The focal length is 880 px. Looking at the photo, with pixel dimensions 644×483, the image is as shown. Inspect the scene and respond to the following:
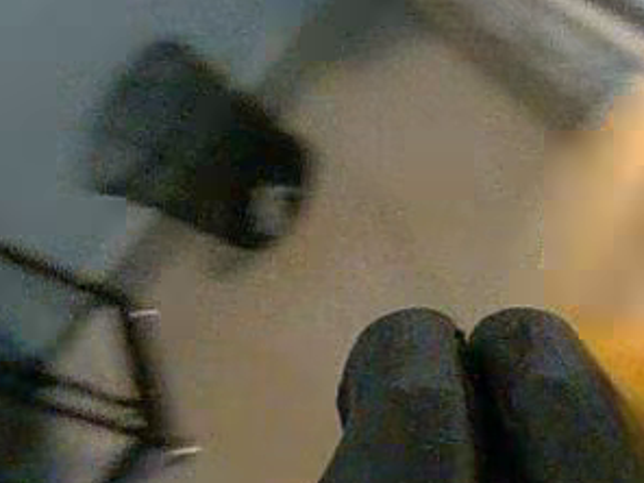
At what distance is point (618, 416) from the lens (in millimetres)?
69

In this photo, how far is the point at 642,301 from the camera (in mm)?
92

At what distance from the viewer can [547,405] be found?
0.07 meters

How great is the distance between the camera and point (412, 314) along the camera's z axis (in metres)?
0.09
